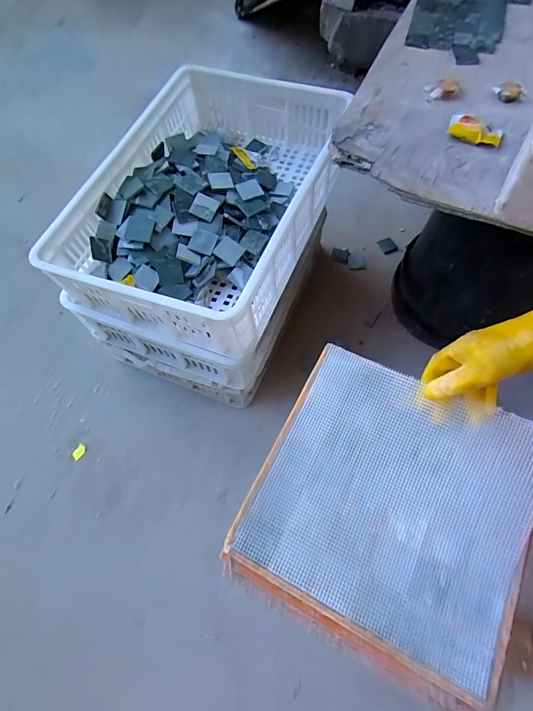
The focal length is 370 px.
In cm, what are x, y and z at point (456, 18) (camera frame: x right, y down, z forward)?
(48.5, -86.1, 95.1)

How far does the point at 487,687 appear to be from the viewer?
404mm

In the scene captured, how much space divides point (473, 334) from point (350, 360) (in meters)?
0.162

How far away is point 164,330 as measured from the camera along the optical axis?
0.703 metres

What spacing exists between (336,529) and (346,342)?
611mm

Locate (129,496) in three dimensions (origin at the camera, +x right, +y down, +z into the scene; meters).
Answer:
(-0.321, 0.329, 0.869)

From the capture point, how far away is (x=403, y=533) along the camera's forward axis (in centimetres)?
46.9

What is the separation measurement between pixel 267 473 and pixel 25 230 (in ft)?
3.898

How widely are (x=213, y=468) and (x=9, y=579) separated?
46.7cm

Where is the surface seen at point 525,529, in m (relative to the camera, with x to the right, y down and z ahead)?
(0.310, 0.208, 0.446)

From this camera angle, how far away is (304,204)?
698mm

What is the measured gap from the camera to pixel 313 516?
0.487m

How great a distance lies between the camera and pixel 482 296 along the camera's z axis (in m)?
0.819

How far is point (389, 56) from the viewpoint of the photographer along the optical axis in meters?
0.817

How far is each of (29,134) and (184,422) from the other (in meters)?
1.162

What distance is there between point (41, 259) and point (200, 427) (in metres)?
0.497

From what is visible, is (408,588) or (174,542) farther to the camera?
(174,542)

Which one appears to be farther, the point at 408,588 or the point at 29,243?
the point at 29,243

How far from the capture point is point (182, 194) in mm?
746

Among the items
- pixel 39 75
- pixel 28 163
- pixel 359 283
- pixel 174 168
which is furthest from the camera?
pixel 39 75

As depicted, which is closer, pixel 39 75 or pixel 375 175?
pixel 375 175

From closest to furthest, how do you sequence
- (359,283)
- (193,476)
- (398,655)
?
(398,655) < (193,476) < (359,283)

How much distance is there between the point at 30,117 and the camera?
1.299 m
